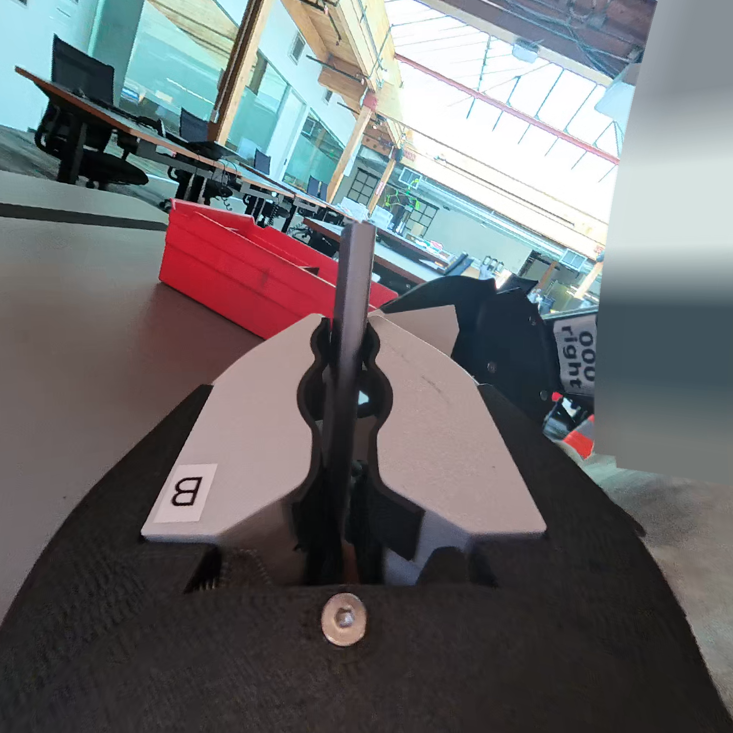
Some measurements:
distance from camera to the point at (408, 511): 6.9 centimetres
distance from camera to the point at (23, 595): 5.5 centimetres
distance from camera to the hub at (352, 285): 11.1 centimetres
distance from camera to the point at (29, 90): 391.9 centimetres
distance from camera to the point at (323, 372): 12.3 centimetres
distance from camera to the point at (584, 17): 339.3 centimetres
